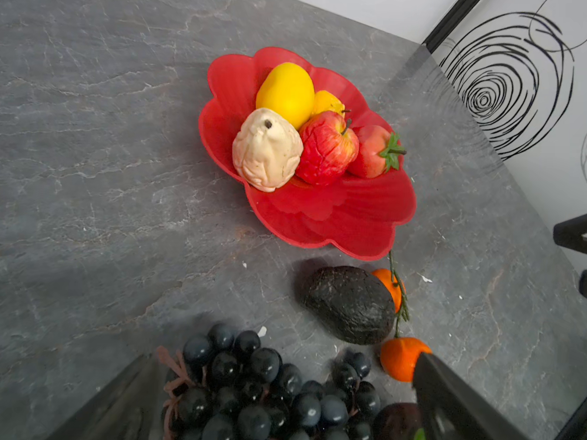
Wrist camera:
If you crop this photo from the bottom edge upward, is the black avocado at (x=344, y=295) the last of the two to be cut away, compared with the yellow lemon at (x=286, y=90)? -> no
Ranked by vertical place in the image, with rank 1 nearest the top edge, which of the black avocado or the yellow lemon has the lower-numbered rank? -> the yellow lemon
